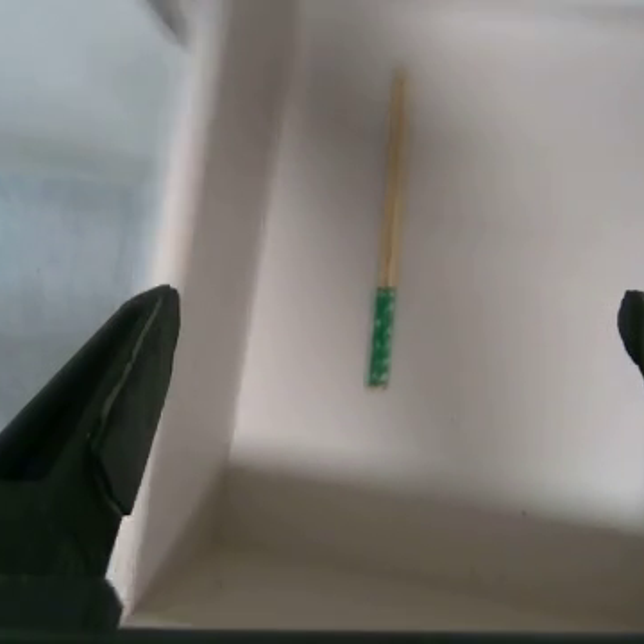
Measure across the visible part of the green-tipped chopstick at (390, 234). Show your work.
Actual span ≈ 22.2 cm
Opposite edges: (378, 387), (403, 70)
Span in the image = √((403 − 378)² + (387 − 70)²) = 318 px
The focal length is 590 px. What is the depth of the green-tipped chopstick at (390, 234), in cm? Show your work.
Depth = focal length × actual span ÷ span in the image = 590 × 22.2 ÷ 318 = 41.2 cm
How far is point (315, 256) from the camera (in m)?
0.41
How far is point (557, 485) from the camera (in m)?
0.40
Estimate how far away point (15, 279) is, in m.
0.82
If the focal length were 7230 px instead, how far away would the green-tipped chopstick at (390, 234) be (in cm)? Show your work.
Depth = focal length × actual span ÷ span in the image = 7230 × 22.2 ÷ 318 = 504.7 cm
